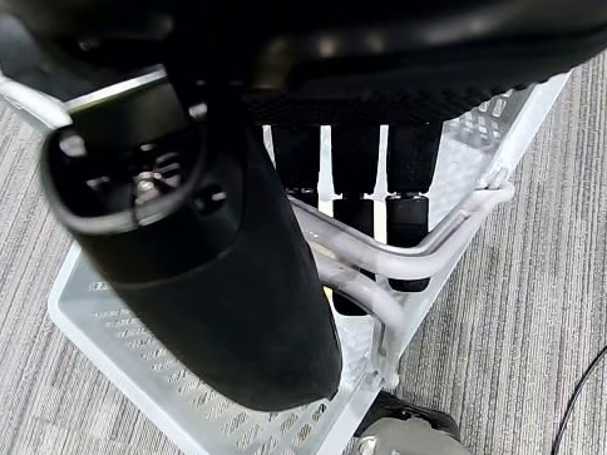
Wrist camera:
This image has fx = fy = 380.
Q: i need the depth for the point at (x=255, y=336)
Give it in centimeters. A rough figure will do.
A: Close to 7 cm.
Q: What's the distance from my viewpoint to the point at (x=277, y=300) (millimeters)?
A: Maybe 72 mm.
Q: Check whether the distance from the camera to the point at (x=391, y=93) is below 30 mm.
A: Nope
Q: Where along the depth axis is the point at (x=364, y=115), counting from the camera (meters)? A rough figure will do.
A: 0.08 m, roughly.
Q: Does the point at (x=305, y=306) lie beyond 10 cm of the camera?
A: Nope
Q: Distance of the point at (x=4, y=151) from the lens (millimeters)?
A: About 757 mm from the camera.
